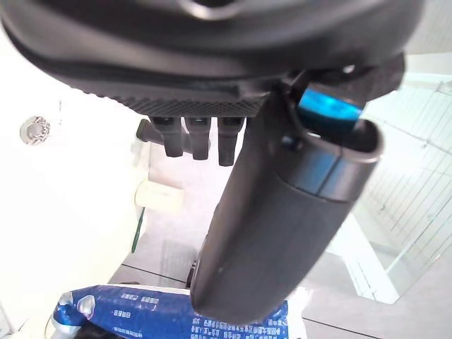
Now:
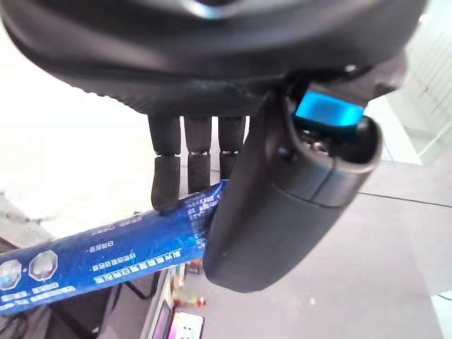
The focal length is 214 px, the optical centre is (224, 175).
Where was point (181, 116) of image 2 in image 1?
on the gripper
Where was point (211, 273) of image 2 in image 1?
on the gripper
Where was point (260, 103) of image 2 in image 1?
on the gripper
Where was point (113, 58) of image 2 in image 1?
on the gripper
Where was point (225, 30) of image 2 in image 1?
on the gripper
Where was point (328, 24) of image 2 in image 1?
on the gripper
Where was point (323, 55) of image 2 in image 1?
on the gripper
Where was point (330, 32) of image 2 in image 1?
on the gripper
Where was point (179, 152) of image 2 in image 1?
moved
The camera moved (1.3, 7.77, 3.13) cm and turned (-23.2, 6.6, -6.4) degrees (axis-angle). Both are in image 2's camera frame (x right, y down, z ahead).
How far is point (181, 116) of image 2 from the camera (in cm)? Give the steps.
Match in image 1: it moves with the camera, so can't triangulate
Depth by eye ≈ 5.0 cm
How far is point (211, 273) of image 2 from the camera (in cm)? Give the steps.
Match in image 1: it moves with the camera, so can't triangulate
Depth by eye ≈ 7.2 cm
